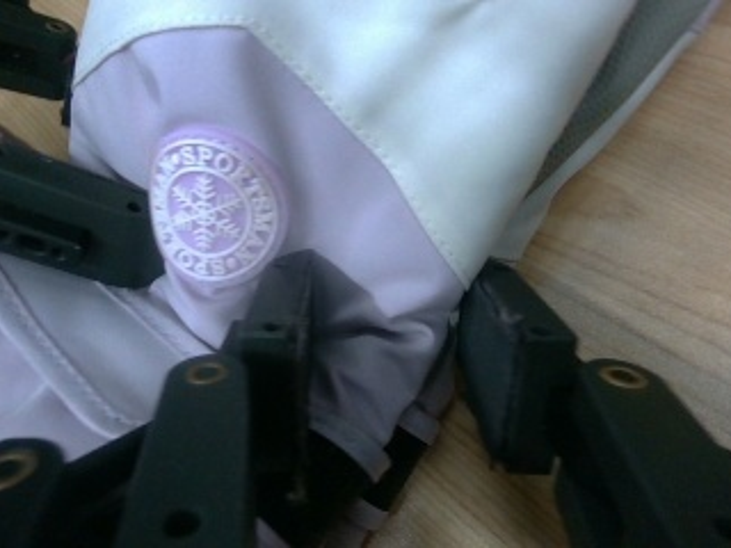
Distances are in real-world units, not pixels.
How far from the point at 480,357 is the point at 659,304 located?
5.0 centimetres

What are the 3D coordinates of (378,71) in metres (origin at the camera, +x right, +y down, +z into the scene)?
(0.002, -0.032, 0.079)

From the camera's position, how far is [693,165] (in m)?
0.115

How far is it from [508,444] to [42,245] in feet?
0.281

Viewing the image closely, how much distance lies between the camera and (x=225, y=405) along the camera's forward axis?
0.060 m

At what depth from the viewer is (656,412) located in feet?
0.210

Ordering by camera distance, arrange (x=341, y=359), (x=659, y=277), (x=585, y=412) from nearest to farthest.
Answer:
1. (x=585, y=412)
2. (x=341, y=359)
3. (x=659, y=277)

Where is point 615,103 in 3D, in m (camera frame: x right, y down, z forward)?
(0.051, -0.035, 0.105)

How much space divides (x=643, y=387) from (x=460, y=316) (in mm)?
32

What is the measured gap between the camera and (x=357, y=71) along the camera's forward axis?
7.8cm

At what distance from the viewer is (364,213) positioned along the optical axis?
0.085 metres

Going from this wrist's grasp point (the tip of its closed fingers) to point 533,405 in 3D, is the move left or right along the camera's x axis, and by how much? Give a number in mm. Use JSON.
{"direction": "right", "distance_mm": 22}

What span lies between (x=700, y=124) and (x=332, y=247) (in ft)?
0.302

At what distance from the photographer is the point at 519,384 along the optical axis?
0.238 feet

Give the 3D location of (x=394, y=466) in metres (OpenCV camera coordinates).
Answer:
(0.006, 0.039, 0.100)

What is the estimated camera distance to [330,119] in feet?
0.264

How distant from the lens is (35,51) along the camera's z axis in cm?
12.6

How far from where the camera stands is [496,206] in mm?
83

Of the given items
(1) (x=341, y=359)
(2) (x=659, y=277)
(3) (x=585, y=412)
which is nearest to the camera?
(3) (x=585, y=412)

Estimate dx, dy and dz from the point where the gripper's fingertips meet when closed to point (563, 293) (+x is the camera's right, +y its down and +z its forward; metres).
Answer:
(0.042, -0.002, 0.001)

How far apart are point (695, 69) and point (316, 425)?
0.120 metres

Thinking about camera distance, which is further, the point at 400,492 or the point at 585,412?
the point at 400,492

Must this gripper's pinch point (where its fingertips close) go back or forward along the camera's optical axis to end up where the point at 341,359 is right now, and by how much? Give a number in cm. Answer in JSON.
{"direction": "back", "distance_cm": 2.4}

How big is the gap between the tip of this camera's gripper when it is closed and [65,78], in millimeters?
106

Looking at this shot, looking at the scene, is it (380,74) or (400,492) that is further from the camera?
(400,492)

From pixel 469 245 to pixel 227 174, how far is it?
4.2cm
